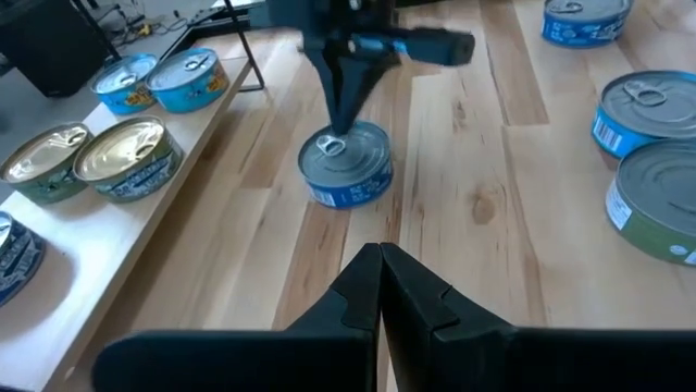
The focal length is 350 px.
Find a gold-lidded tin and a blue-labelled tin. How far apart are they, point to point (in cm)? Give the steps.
Gold-lidded tin: pixel (128, 161), depth ≈ 30.4 cm
Blue-labelled tin: pixel (187, 81), depth ≈ 37.5 cm
Gap in the image plane ≈ 9.5 cm
Depth gap = 37.5 - 30.4 = 7.1 cm
Total distance = sqrt(gap in the image plane^2 + depth gap^2) = sqrt(9.5^2 + 7.1^2) = 11.9 cm
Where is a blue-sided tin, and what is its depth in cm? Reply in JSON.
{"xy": [583, 22], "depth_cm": 37.1}
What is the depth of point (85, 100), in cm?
277.5
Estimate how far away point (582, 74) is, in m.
0.360
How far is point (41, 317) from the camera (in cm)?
25.2
